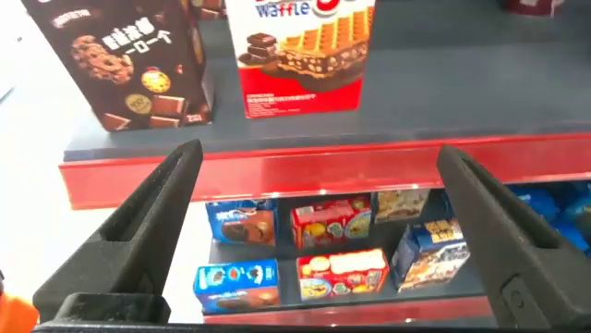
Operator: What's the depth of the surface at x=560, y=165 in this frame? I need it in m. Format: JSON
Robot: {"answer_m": 0.247}
